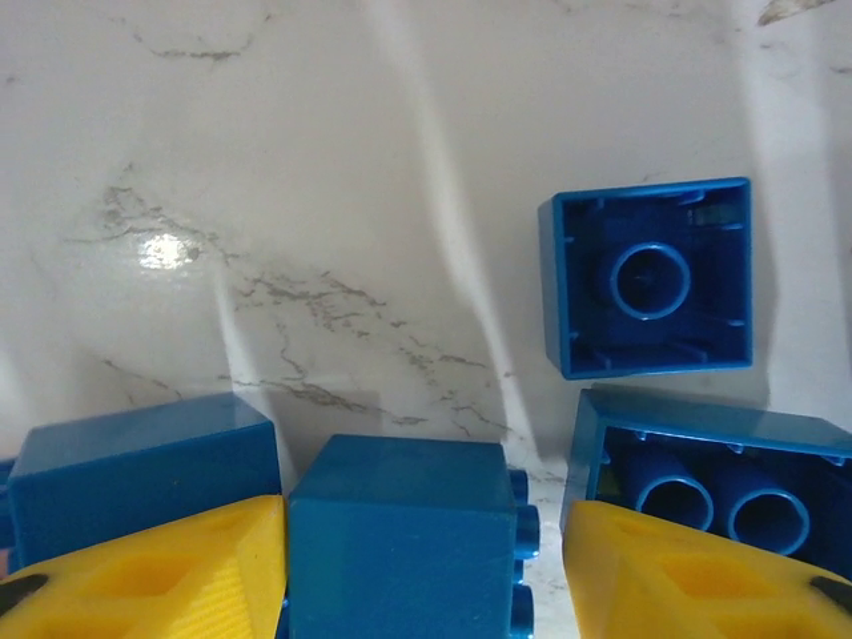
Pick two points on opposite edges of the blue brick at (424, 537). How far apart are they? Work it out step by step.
True size: about 3.7 cm
Opposite edges: (289, 537), (515, 537)
Size in the image = 515 - 289 = 226 px
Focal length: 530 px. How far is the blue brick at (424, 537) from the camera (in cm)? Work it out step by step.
Depth = focal length * true size / size in the image = 530 * 3.7 / 226 = 8.7 cm
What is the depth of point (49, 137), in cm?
11.5
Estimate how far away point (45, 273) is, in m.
0.119
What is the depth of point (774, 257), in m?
0.107
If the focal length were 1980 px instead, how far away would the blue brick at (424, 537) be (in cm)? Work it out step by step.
Depth = focal length * true size / size in the image = 1980 * 3.7 / 226 = 32.4 cm
